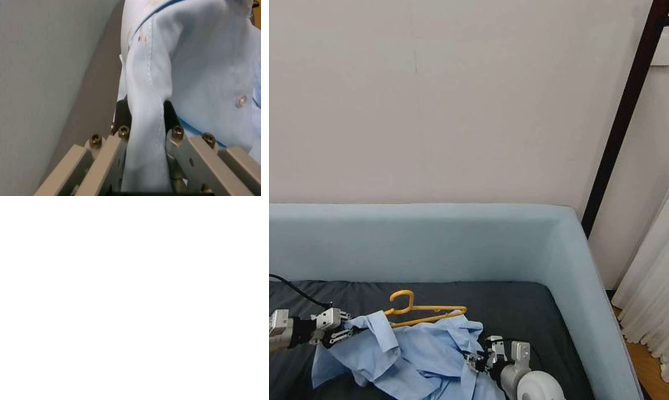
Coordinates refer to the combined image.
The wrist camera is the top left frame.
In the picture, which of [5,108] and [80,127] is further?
[80,127]

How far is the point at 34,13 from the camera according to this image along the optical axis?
0.44m

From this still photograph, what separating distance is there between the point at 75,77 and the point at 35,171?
0.955 feet

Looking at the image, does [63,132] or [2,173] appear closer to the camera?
[2,173]

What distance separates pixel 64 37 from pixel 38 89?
0.18m

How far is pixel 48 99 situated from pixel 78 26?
0.26m

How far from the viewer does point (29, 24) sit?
0.43m

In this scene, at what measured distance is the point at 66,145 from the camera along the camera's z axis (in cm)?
51.4

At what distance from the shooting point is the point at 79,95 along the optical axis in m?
0.59

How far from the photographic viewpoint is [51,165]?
0.50m

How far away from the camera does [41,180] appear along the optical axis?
47.8cm

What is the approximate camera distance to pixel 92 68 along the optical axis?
63.7 centimetres

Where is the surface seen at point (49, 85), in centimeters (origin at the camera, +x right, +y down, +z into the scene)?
(-28.5, -3.3, 49.3)

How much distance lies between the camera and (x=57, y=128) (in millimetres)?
529

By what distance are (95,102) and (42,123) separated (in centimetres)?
19.1

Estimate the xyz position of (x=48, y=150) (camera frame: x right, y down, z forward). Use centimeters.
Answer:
(-29.7, 14.2, 50.0)
